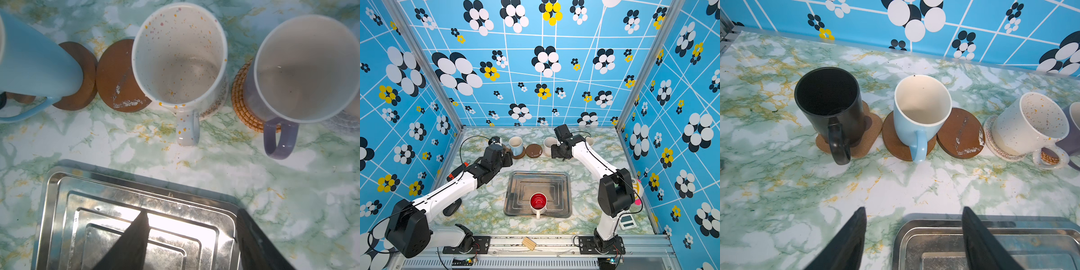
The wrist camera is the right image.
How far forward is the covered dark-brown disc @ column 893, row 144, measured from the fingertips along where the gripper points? ~7.2in
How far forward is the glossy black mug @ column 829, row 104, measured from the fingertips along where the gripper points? ~7.6in
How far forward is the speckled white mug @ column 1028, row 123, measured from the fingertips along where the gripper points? ~6.3in
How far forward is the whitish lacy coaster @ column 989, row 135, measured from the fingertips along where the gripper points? ~9.1in
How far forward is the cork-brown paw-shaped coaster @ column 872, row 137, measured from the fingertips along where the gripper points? ~7.6in
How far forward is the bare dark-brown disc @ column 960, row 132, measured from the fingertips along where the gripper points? ~8.8in
